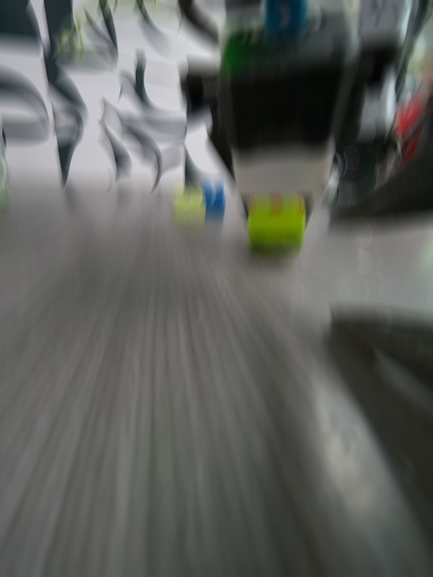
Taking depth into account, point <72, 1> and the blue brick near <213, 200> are sixty-six centimetres apart.
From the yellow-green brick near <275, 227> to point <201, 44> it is seventy-two centimetres.
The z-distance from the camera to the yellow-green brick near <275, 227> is fourteen centimetres.
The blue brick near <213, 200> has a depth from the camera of twenty-nine centimetres.
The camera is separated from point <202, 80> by thirteen centimetres.
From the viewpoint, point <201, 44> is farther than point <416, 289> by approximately forty-four centimetres.
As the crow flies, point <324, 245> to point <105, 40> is seventy-four centimetres.
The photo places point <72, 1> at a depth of fifty centimetres.
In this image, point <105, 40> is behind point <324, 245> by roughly thirty-four centimetres.
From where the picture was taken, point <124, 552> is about four centimetres away.
